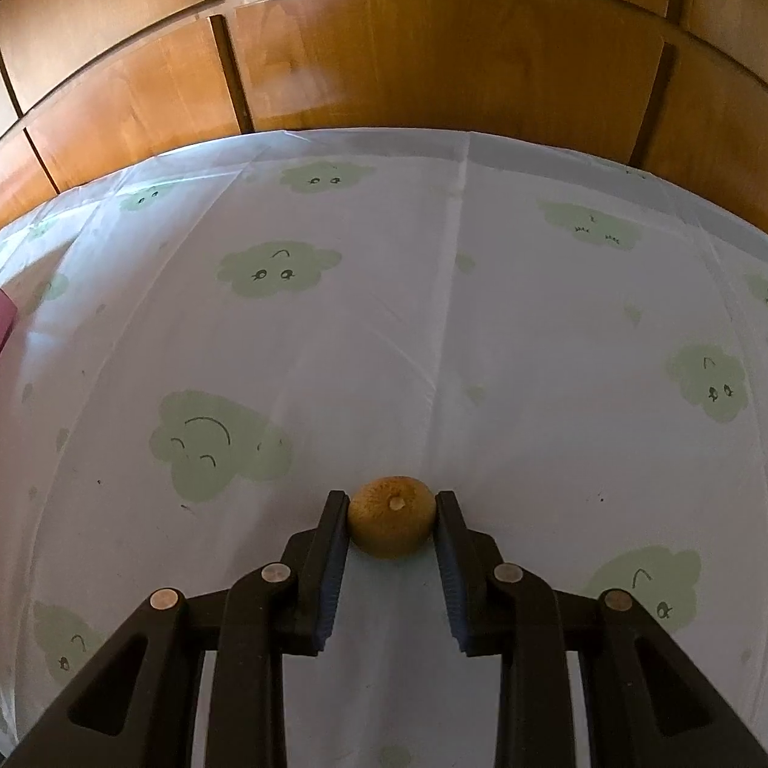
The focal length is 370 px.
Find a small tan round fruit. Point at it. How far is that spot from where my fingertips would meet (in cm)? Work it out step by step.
Where the fingertips would meet: pixel (394, 505), depth ~ 12.9 cm
Small tan round fruit: pixel (393, 511), depth ~ 10.3 cm
Forward = object depth - fingertip depth = 10.3 - 12.9 = -2.6 cm
Right of the fingertips ~ -0.1 cm
Down from the fingertips ~ -0.6 cm
Straight-line distance = sqrt(forward**2 + right**2 + down**2) = sqrt((-2.6)**2 + (-0.1)**2 + (-0.6)**2) = 2.7 cm
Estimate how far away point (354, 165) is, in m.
0.22
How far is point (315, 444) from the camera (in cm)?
13.3
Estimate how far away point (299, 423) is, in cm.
13.7
